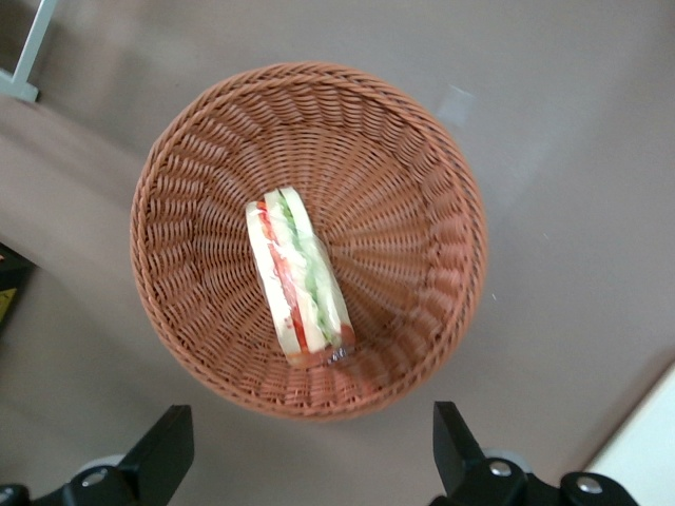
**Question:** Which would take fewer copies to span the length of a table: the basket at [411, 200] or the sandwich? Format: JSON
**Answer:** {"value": "the basket"}

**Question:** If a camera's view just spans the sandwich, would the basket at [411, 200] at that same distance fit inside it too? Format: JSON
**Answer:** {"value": "no"}

